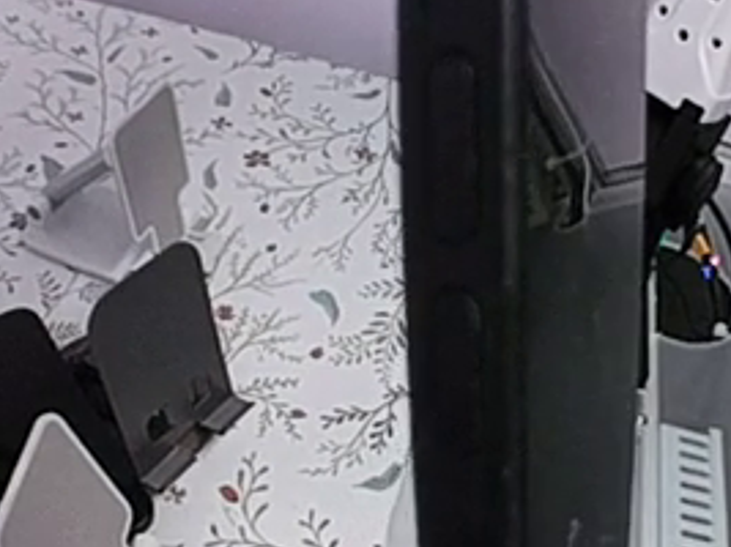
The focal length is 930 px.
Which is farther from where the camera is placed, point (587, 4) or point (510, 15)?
point (587, 4)

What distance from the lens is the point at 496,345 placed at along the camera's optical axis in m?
0.059

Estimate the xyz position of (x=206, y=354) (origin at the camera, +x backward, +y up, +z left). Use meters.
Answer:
(-0.433, -0.037, 0.074)

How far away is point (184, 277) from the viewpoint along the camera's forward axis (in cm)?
40.6

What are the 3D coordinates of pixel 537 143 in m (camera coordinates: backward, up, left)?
(-0.060, 0.009, -0.011)

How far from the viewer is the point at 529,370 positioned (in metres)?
0.062

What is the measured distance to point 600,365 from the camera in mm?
98

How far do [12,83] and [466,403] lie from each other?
0.651m

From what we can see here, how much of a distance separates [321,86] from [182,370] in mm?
339

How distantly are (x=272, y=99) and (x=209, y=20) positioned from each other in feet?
0.505

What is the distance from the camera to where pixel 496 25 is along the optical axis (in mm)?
54

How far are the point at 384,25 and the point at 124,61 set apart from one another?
0.213 m

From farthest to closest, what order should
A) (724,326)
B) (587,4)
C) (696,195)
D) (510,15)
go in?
(724,326) → (696,195) → (587,4) → (510,15)

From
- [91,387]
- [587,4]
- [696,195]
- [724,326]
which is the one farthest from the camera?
[724,326]

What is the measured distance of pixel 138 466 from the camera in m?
0.410

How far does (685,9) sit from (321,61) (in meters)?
0.392

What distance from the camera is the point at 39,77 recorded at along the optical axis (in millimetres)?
649

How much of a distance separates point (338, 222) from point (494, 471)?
529mm

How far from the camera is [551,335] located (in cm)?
6.9

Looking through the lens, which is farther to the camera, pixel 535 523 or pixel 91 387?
pixel 91 387

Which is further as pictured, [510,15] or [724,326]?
[724,326]

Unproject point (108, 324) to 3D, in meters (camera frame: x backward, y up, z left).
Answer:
(-0.374, -0.020, 0.106)

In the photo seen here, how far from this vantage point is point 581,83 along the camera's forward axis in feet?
0.249
